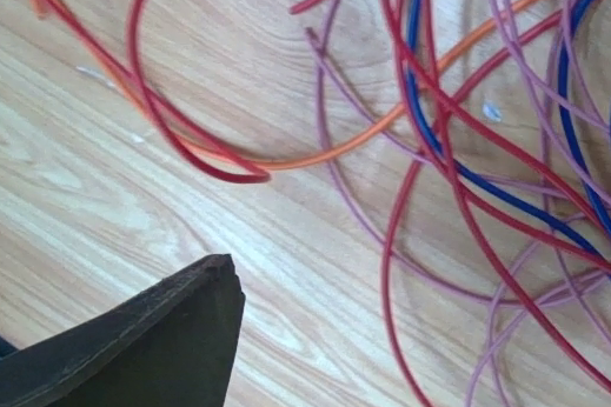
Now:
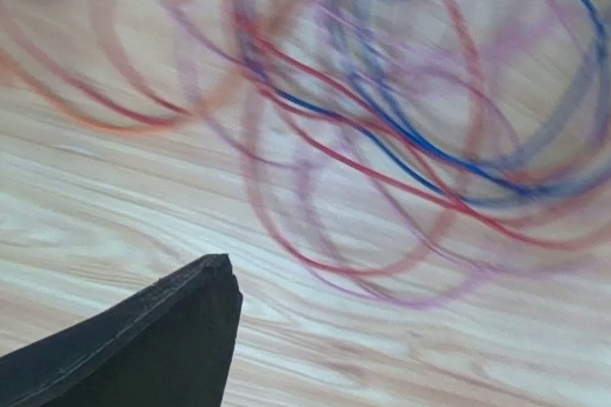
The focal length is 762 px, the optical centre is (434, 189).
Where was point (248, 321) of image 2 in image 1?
[293, 362]
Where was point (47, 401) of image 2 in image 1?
on the gripper
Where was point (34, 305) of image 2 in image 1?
[42, 255]
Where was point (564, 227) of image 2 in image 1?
out of view
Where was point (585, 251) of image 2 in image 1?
out of view
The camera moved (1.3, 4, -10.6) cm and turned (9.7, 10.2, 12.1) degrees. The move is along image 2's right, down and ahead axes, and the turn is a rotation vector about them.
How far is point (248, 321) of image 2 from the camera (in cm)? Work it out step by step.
In image 1: (293, 362)
Lens distortion: small
Without the rotation = (293, 362) rotated by (-9.7, -10.2, -12.1) degrees = (193, 561)
Shift in y = 561 - 321 = 240 px
Pixels from centre = 561 - 189 = 372 px
Depth = (focal length · move down - pixels from centre · move ahead) / shift = (762 · 4 - 372 · (-10.6)) / 240 = (3048 - (-3943.2)) / 240 = 6991.2 / 240 = 29.1 cm
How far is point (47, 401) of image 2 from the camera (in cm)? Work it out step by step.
In image 1: it moves with the camera, so can't triangulate
Estimated depth ≈ 8.0 cm
